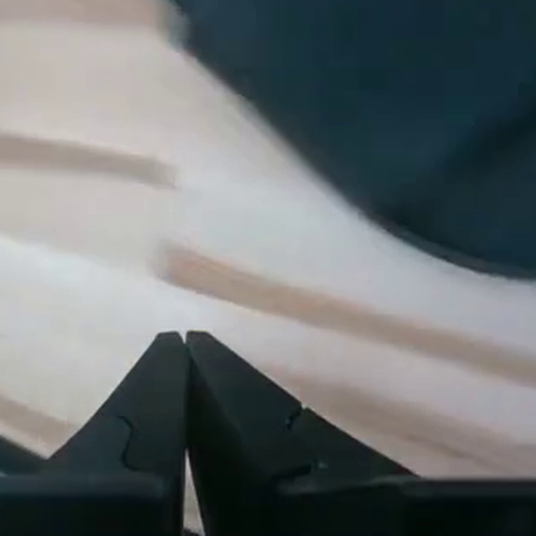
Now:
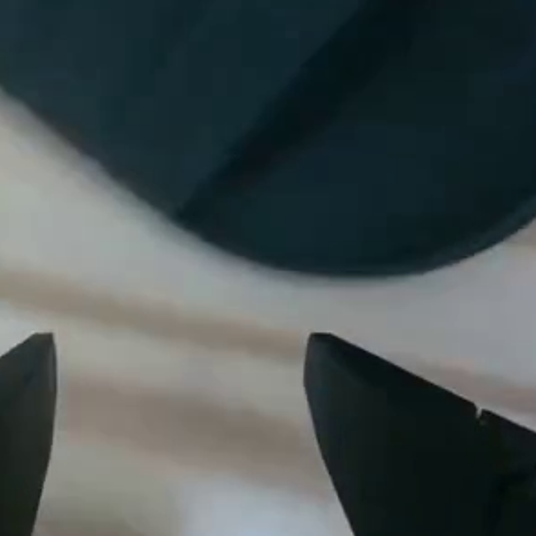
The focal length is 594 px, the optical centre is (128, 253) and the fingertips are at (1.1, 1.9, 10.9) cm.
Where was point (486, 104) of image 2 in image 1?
out of view
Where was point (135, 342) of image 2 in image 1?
[298, 332]
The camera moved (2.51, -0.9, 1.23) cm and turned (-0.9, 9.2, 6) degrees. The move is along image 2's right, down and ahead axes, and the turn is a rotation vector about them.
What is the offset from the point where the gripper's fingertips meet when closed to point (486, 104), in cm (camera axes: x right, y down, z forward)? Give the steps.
In image 1: out of view, so can't triangulate
Estimated depth ≈ 13.4 cm
Right of the camera = (x − centre x) × depth / focal length = (486 − 128) × 13.4 / 594 = 8.1 cm
Down from the camera = (y − centre y) × depth / focal length = (104 − 253) × 13.4 / 594 = -3.4 cm
From the fingertips = (right, down, depth) − fingertips = (8.1, -3.4, 13.4) − (1.1, 1.9, 10.9) = (7.0, -5.3, 2.5) cm
Between the fingers? no
